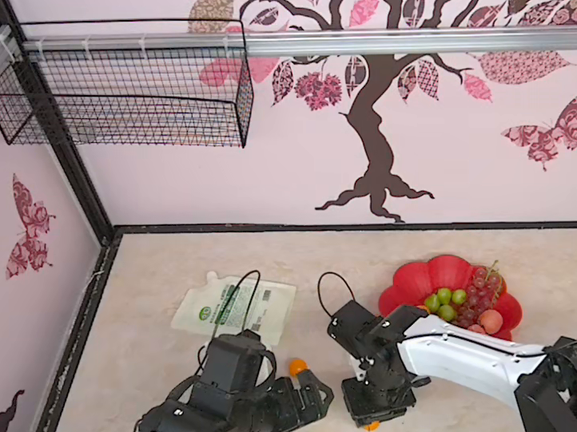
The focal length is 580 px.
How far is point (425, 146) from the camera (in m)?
1.146
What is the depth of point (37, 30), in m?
0.927
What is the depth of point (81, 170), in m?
1.123
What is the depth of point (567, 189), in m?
1.221
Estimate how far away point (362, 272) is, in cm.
115.5
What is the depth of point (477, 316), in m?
1.046
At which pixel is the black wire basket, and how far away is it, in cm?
(107, 97), 122.1 cm
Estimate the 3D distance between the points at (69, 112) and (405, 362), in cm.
79.8
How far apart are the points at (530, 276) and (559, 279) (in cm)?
5.9
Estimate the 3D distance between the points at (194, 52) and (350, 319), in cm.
50.5
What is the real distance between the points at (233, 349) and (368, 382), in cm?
25.2
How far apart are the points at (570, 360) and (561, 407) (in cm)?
4.8
